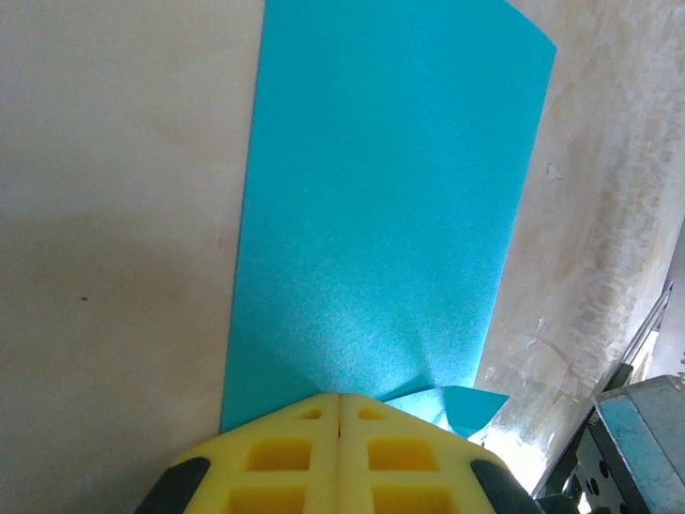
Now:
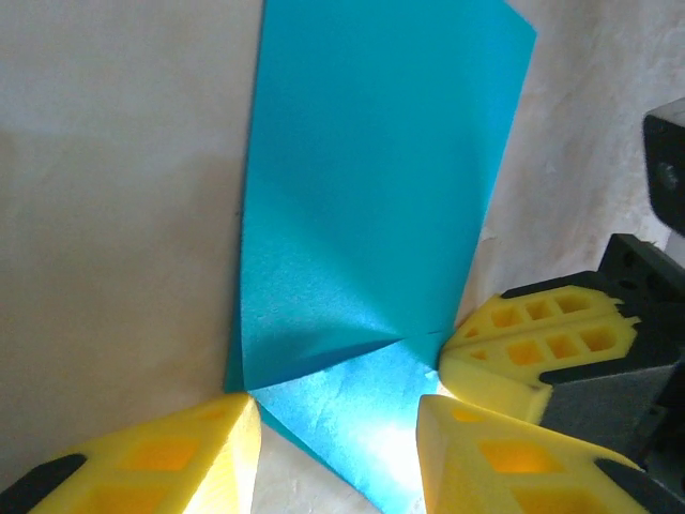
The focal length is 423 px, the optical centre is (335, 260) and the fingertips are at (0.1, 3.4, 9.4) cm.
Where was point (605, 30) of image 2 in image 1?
[610, 6]
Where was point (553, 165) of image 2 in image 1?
[557, 169]
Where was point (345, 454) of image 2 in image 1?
out of view
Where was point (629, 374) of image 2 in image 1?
out of view
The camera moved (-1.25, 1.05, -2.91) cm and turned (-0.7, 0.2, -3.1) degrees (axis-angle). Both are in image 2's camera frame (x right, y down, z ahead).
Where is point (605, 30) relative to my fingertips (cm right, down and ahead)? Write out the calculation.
Same point in image 1: (610, 6)
Lens distortion: small
Without the rotation = (610, 6) rotated by (0.7, -0.2, 3.1) degrees = (623, 15)
Parallax in x = 623 - 605 = 18 px
Pixels from centre = 623 - 335 = 288 px
Depth = (focal length * move right - pixels from centre * move ahead) / parallax = (423 * (-1.25) - 288 * (-2.91)) / 18 = (-528.75 - (-838.08)) / 18 = 309.33 / 18 = 17.2 cm
Right of the camera: about 11.1 cm
Down from the camera: about -9.5 cm
From the fingertips = (right, down, depth) - fingertips = (11.1, -9.5, 17.2) - (0.1, 3.4, 9.4) = (11.0, -12.9, 7.8) cm
Is that point where the fingertips would close? no
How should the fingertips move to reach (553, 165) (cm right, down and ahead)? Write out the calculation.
Same point in image 1: (557, 169)
Lens distortion: small
Without the rotation = (557, 169) rotated by (0.7, -0.2, 3.1) degrees = (560, 176)
Parallax in y = 176 - 165 = 11 px
Pixels from centre = 176 - 260 = -84 px
Depth = (focal length * move down - pixels from centre * move ahead) / parallax = (423 * 1.05 - (-84) * (-2.91)) / 11 = (444.15 - 244.44) / 11 = 199.71 / 11 = 18.2 cm
Right of the camera = (x - centre x) * depth / focal length = (553 - 335) * 18.2 / 423 = 9.4 cm
Down from the camera = (y - centre y) * depth / focal length = (165 - 260) * 18.2 / 423 = -4.1 cm
From the fingertips = (right, down, depth) - fingertips = (9.4, -4.1, 18.2) - (0.1, 3.4, 9.4) = (9.3, -7.5, 8.8) cm
Is that point where the fingertips would close? no
